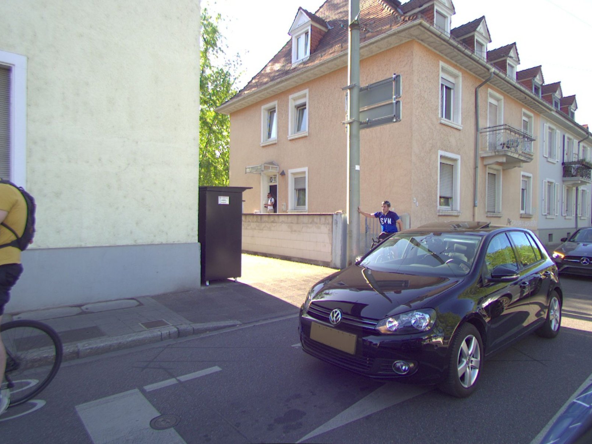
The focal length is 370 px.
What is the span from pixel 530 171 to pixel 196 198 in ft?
62.0

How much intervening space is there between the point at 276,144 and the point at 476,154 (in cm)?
875

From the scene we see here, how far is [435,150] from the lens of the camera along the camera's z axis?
13074 millimetres

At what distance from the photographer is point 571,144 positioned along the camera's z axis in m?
25.2

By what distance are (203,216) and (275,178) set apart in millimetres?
11059

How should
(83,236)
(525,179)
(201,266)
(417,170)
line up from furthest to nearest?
(525,179)
(417,170)
(201,266)
(83,236)

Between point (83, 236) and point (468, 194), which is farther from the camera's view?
point (468, 194)

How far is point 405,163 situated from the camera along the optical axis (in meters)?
12.4

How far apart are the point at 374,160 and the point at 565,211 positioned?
17.8m

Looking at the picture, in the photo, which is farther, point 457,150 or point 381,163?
point 457,150

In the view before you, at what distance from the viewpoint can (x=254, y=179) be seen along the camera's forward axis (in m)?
19.1

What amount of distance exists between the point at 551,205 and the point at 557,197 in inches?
26.5

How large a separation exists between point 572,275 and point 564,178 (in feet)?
54.2

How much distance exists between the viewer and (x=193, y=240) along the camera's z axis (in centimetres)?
714

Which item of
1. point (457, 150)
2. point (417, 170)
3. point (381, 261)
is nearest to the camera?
point (381, 261)

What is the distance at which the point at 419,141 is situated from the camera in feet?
40.6

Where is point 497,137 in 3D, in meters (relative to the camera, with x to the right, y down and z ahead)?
(9.24, -3.75, 16.99)

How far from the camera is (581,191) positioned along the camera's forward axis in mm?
25924

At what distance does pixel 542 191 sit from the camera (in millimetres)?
20681

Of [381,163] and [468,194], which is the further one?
[468,194]

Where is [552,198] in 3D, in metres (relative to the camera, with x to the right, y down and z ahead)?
(15.67, -1.37, 22.65)

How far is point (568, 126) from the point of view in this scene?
78.2 ft

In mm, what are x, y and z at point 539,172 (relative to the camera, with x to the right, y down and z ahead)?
(13380, -2628, 20380)
